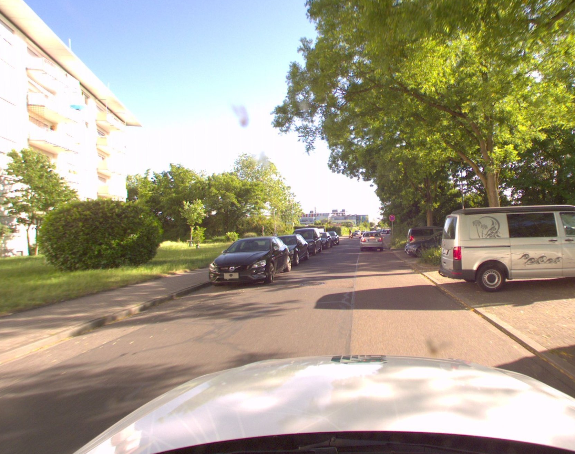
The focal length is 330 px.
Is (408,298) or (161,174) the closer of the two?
(408,298)

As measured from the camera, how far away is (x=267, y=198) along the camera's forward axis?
5729cm

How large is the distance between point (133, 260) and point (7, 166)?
16.3 meters

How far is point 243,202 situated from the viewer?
52.5 metres

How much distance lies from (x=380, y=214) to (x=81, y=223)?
3983 centimetres

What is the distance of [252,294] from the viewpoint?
8.90 meters

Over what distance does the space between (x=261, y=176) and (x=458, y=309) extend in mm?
55084

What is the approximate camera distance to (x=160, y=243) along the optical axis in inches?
634

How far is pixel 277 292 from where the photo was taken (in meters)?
8.81

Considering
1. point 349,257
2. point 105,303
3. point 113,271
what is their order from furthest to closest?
1. point 349,257
2. point 113,271
3. point 105,303

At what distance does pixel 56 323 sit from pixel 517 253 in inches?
370

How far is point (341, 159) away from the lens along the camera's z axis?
2879 centimetres

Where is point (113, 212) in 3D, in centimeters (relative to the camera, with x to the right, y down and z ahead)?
(-627, -54, 1415)

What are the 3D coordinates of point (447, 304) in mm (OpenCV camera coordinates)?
(3257, 1571, 6285)

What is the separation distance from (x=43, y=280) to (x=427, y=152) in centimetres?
1478

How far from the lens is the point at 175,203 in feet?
185

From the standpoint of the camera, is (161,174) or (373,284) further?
(161,174)

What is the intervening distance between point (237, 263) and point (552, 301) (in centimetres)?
790

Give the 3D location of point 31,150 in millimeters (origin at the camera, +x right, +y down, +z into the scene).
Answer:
(-17276, -5232, 27462)

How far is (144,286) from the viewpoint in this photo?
10828 millimetres

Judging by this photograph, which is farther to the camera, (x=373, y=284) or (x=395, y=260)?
(x=395, y=260)

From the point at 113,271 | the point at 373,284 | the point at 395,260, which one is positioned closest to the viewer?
the point at 373,284

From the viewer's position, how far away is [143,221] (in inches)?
584
